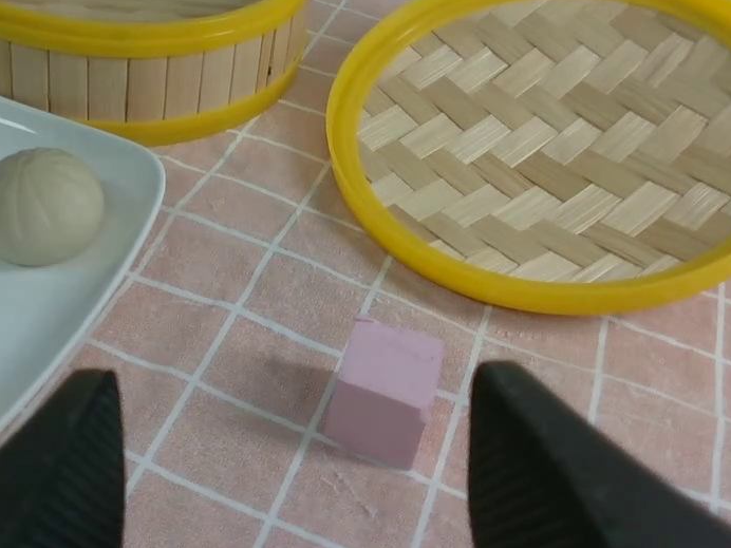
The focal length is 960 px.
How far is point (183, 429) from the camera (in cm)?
35.1
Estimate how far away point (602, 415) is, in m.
0.374
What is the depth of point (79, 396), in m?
0.106
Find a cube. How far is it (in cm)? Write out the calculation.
Location: (383, 396)
Endpoints: (365, 456), (403, 329)
Size in the image = sqrt((403 - 365)**2 + (456 - 329)**2) = 133 px
True size ~ 4.7 cm
Depth = focal length * true size / size in the image = 960 * 4.7 / 133 = 33.9 cm
